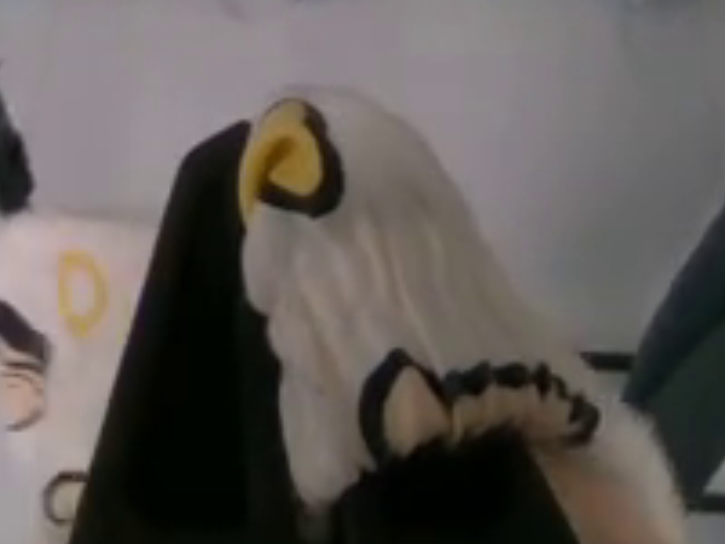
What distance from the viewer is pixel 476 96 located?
1.446 meters

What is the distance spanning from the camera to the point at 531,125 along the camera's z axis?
143.0 cm

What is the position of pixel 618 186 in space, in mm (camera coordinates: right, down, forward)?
(283, -98, 1395)

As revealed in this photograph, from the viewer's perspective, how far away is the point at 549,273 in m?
1.344

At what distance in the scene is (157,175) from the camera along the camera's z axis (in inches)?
54.00

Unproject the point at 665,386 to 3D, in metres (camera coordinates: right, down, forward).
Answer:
(0.159, 0.060, 0.672)

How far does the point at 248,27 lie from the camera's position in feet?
4.869

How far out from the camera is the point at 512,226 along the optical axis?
4.490 ft

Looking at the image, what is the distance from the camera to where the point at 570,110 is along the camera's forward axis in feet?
4.728

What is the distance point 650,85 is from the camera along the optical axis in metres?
1.457

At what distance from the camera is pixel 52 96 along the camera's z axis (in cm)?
143.5
